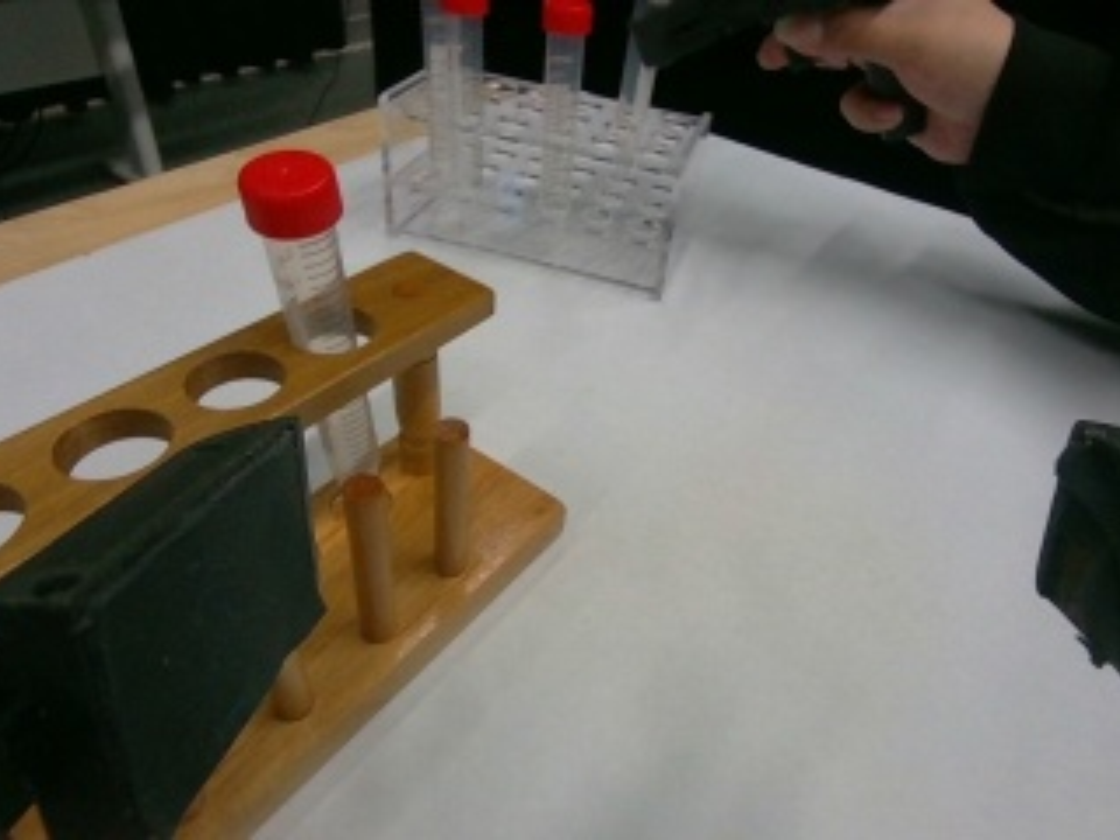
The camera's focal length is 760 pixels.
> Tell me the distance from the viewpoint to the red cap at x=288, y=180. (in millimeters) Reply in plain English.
The distance from the camera to the red cap at x=288, y=180 comes out to 164 millimetres.
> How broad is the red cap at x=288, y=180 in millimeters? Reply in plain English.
The red cap at x=288, y=180 is approximately 19 millimetres in width.
